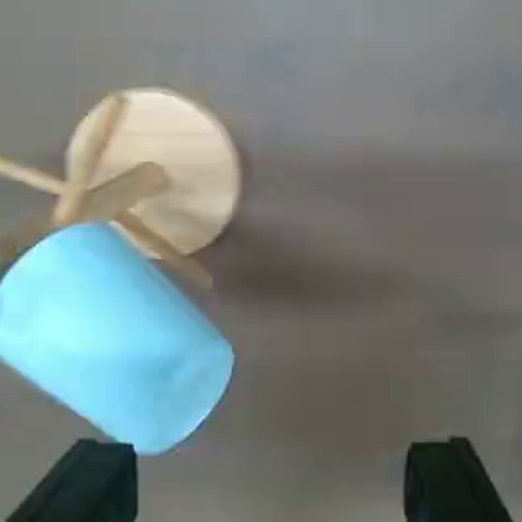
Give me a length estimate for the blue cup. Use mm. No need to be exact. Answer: about 100 mm
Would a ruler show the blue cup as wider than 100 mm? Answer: no
